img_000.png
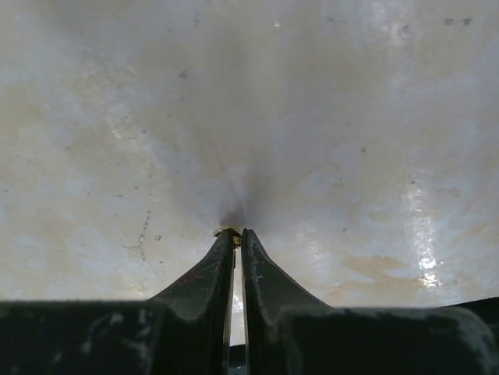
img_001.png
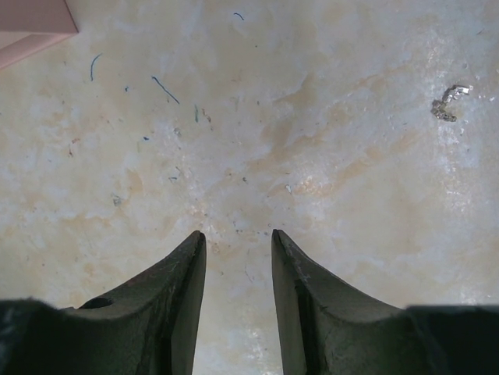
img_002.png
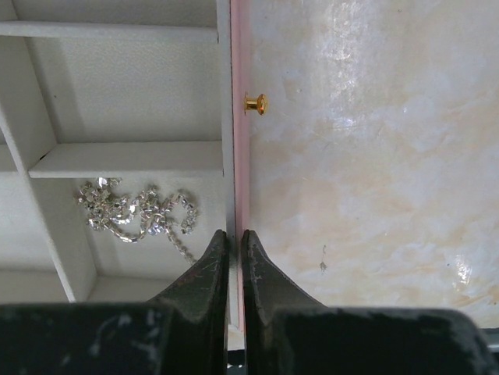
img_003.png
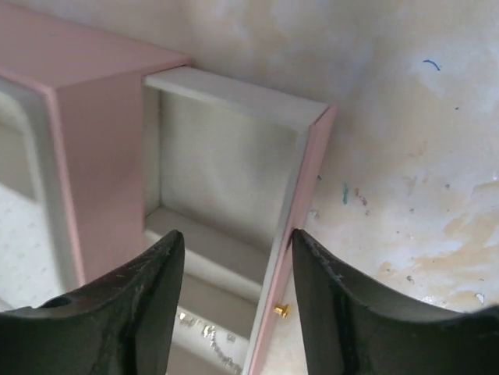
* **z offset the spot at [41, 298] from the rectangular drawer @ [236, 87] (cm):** 3.5
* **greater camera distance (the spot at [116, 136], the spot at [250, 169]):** spot at [250, 169]
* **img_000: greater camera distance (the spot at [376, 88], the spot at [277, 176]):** spot at [277, 176]
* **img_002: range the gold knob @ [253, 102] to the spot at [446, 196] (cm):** 11.8
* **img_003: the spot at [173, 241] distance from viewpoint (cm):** 12.3
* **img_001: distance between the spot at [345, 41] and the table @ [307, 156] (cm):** 6.9
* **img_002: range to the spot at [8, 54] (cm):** 14.0
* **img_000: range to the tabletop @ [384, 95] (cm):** 11.6
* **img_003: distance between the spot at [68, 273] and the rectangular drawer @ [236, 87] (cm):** 10.5
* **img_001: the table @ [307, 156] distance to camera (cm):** 21.3
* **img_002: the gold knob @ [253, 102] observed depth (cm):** 14.2
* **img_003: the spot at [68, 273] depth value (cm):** 13.9
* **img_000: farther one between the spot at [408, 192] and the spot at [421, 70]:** spot at [408, 192]
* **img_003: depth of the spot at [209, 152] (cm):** 18.4
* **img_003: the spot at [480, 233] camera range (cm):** 14.2
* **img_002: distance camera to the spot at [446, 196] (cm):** 18.0
